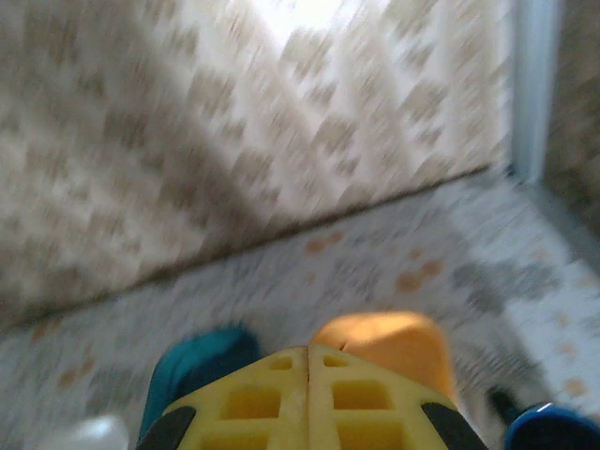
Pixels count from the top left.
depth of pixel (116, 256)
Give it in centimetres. That's 69.4 cm.
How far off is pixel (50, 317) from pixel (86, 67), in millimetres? I'd say 576 mm.
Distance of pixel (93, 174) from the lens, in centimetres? The camera is 57.2 cm from pixel (93, 174).
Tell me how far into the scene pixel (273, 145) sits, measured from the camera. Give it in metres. Its depth is about 0.572 m.
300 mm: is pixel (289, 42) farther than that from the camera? Yep.
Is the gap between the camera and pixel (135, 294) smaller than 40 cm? Nope.
